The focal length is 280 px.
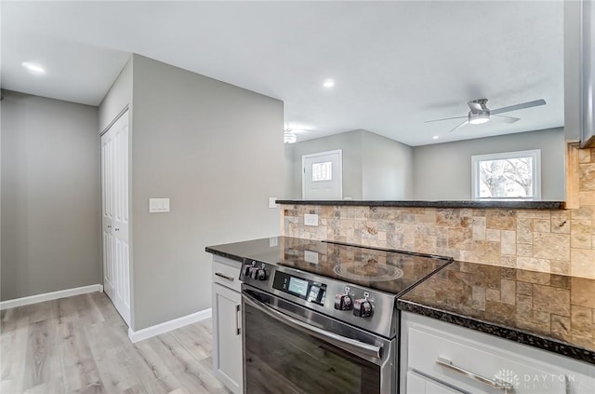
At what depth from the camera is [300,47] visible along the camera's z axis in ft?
7.54

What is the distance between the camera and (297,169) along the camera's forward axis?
6180 mm

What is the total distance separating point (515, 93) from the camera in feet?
11.2

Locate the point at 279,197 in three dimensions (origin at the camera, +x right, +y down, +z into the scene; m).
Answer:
(-0.22, 0.01, 3.46)

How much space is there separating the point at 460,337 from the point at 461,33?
2.29 m

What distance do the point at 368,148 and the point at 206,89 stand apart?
329 centimetres

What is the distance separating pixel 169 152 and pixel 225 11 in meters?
1.27

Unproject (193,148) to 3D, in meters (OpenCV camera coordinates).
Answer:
(-1.00, -0.47, 2.70)

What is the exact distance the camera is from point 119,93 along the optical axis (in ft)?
8.85

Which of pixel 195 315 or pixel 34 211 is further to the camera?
pixel 34 211

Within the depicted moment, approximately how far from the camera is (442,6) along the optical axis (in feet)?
5.98

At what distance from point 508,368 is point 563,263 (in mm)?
617

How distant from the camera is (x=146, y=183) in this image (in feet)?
7.87

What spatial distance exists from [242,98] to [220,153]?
697 mm

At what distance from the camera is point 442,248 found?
132 cm

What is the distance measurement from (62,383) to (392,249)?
7.37 ft

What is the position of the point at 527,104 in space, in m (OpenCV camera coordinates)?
(2.53, -1.01, 3.08)

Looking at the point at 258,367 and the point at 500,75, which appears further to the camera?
the point at 500,75

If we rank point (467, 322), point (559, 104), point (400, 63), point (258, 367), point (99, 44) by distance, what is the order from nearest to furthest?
point (467, 322)
point (258, 367)
point (99, 44)
point (400, 63)
point (559, 104)

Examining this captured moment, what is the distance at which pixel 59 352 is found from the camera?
215cm

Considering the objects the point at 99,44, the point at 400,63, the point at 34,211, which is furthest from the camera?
the point at 34,211

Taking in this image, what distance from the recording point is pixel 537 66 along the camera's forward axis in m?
2.71

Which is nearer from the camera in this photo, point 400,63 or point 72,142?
point 400,63
